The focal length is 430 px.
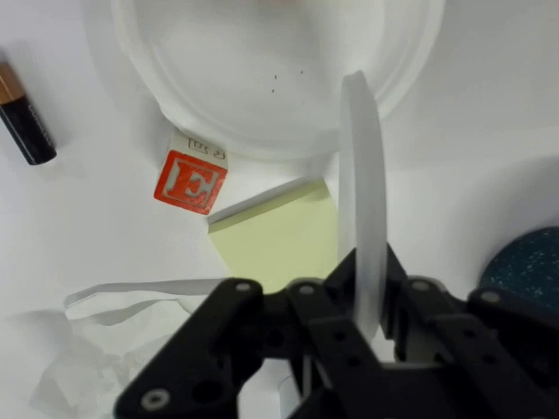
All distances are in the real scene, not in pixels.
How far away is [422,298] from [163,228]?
7.12 inches

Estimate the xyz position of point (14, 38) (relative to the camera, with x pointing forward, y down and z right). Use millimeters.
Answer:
(199, -78, -121)

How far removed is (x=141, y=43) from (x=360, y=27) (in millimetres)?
106

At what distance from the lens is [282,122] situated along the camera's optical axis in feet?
0.74

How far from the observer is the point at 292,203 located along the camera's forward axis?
252 millimetres

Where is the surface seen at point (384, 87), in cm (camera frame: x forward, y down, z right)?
(22.1, -6.4, 5.5)

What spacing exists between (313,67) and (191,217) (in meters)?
0.11

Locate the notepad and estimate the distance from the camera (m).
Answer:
(275,244), 0.264 m

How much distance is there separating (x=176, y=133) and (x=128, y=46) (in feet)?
0.15

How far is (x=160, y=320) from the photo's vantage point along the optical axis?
0.956 feet

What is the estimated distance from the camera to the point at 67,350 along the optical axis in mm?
302

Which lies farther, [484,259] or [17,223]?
[484,259]

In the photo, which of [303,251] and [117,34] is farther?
[303,251]

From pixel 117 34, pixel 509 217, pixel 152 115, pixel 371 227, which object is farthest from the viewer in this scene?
pixel 509 217

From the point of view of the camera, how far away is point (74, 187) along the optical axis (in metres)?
0.24

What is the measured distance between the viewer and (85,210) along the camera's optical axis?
25.0 cm

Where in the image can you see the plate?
[240,75]

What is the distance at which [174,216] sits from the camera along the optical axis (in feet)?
0.85

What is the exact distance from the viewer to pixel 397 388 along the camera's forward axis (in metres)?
0.08
